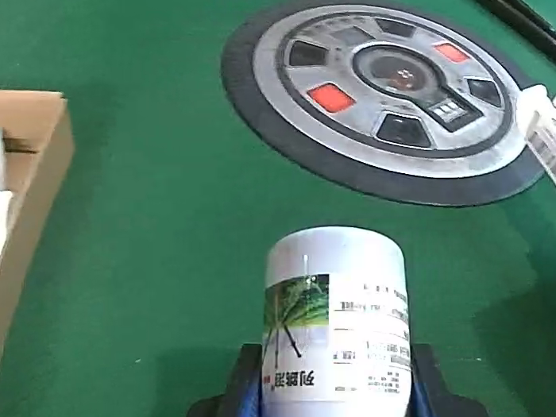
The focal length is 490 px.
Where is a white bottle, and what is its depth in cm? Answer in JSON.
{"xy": [336, 354], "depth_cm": 9.6}
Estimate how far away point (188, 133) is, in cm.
25.2
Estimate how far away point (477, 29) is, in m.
0.393
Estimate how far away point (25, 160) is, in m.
0.217
